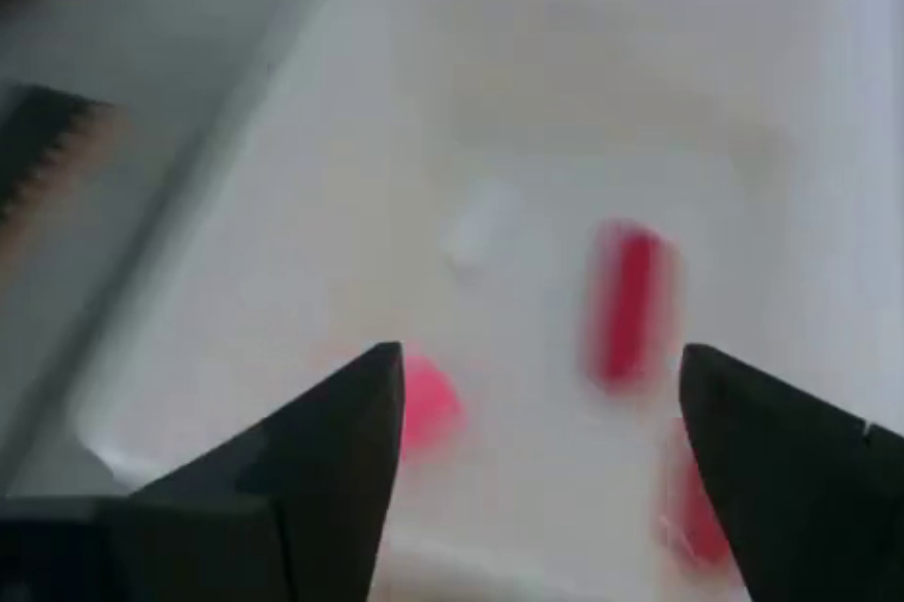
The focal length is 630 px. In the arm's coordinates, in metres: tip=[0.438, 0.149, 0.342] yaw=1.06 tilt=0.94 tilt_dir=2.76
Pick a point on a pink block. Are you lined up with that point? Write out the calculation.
Pink block: at (427, 402)
Where the gripper would land if lowered vertically: (599, 587)
Error right in the picture ≈ -0.115 m
Error up in the picture ≈ 0.124 m
Picture right, in the arm's axes = (cos(yaw), sin(yaw)) = (cos(1.06), sin(1.06)) = (0.489, 0.872)
Picture up, in the arm's axes = (-sin(yaw), cos(yaw)) = (-0.872, 0.489)
Move = error right · picture right + error up · picture up = -0.115 · (0.489, 0.872) + 0.124 · (-0.872, 0.489) = (-0.164, -0.040) m
Target = tip + move = (0.438, 0.149) + (-0.164, -0.040) = (0.274, 0.109) m
Length of the move = √((-0.164)² + (-0.040)²) = 0.169 m
Lined up (within 0.02 m)? 0.169 ≥ 0.02, so no
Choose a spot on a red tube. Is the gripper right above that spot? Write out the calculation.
Red tube: at (629, 302)
Where the gripper would land if lowered vertically: (599, 587)
Error right in the picture ≈ 0.040 m
Error up in the picture ≈ 0.187 m
Picture right, in the arm's axes = (cos(yaw), sin(yaw)) = (cos(1.06), sin(1.06)) = (0.489, 0.872)
Picture up, in the arm's axes = (-sin(yaw), cos(yaw)) = (-0.872, 0.489)
Move = error right · picture right + error up · picture up = 0.040 · (0.489, 0.872) + 0.187 · (-0.872, 0.489) = (-0.144, 0.126) m
Target = tip + move = (0.438, 0.149) + (-0.144, 0.126) = (0.294, 0.275) m
Length of the move = √((-0.144)² + 0.126²) = 0.191 m
Lined up (within 0.02 m)? 0.191 ≥ 0.02, so no
